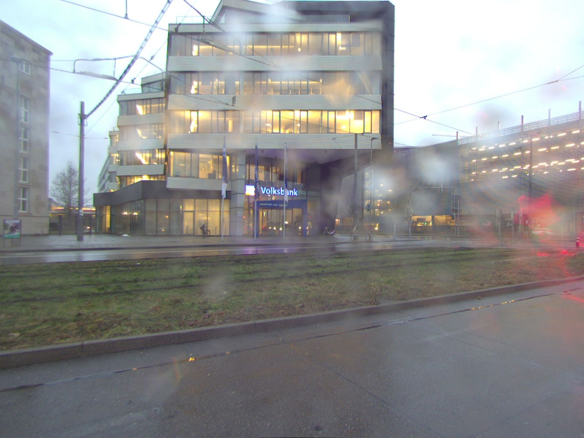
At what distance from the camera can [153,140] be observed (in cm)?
5370

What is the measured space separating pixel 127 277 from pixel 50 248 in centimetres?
1065

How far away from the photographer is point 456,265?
11.4 m

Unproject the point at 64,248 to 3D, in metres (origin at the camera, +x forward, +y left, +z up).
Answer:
(16.71, 10.44, -1.28)

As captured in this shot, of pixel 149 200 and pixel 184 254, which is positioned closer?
pixel 184 254

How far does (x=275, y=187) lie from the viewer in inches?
1578

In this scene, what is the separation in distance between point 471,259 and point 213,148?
93.3ft

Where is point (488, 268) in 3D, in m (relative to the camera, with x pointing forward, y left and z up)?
(10.74, -5.97, -1.43)

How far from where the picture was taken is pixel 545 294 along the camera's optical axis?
7.64 metres

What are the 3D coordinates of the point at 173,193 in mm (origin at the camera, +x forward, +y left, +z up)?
(38017, 12432, 2598)

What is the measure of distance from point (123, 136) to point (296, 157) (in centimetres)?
3107

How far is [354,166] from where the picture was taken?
3101 cm

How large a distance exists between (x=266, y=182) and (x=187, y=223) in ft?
31.1

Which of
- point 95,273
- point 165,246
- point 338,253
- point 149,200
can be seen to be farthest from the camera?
point 149,200

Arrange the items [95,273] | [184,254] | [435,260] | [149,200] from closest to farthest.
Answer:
[95,273], [435,260], [184,254], [149,200]

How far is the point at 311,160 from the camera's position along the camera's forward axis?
43012mm

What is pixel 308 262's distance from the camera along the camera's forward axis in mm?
11798

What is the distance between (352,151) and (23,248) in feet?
94.4

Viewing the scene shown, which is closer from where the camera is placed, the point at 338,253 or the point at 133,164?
the point at 338,253

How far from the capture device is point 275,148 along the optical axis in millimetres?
36125

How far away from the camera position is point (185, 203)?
3838cm

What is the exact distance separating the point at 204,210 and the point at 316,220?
13.1 meters

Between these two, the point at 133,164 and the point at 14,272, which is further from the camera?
the point at 133,164
